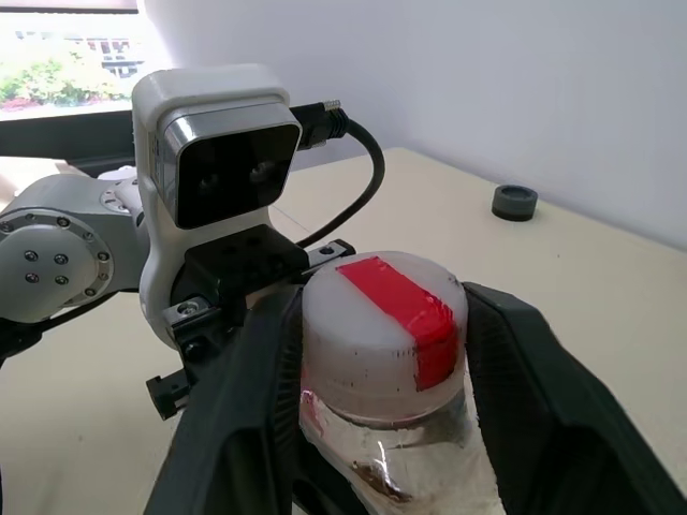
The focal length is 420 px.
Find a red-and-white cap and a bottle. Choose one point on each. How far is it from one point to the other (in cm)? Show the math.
Red-and-white cap: pixel (384, 313), depth ≈ 8.7 cm
Bottle: pixel (388, 407), depth ≈ 8.7 cm
Difference in the image plane ≈ 1.9 cm
Depth difference = 8.7 - 8.7 = 0.0 cm
Distance = √(difference in the image plane² + depth difference²) = √(1.9² + 0.0²) = 1.9 cm
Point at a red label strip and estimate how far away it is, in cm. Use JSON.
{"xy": [419, 310], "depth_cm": 8.7}
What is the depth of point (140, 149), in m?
0.137
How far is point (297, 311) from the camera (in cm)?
9.0
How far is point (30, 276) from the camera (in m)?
0.211
